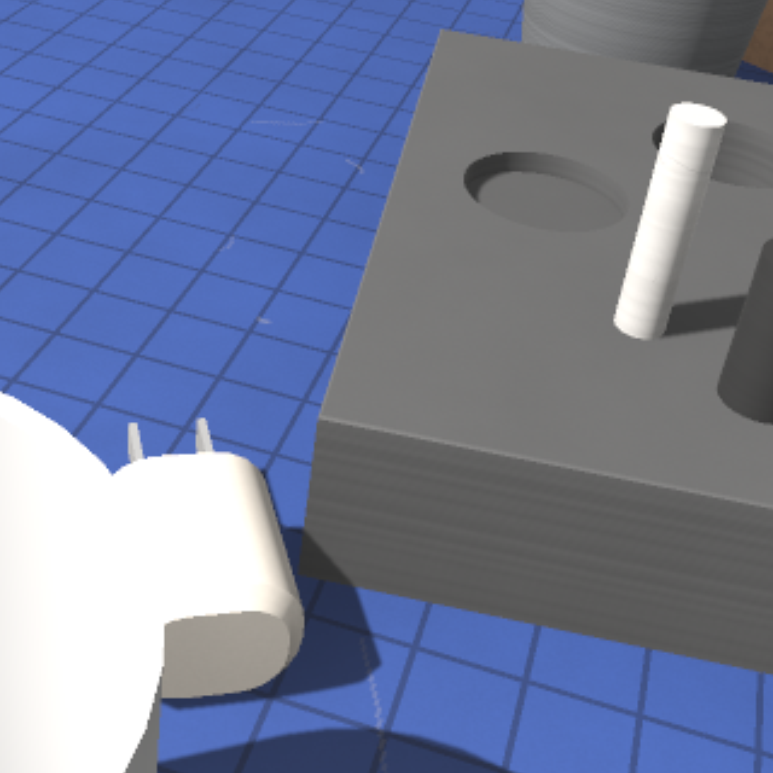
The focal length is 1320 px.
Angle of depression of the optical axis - 36 degrees
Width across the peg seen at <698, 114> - 1.0cm
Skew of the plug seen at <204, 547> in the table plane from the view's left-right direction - 74 degrees
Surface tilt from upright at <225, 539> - 89 degrees
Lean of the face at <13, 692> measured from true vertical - 0 degrees
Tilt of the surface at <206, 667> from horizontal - 90 degrees
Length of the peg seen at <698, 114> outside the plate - 4.4cm
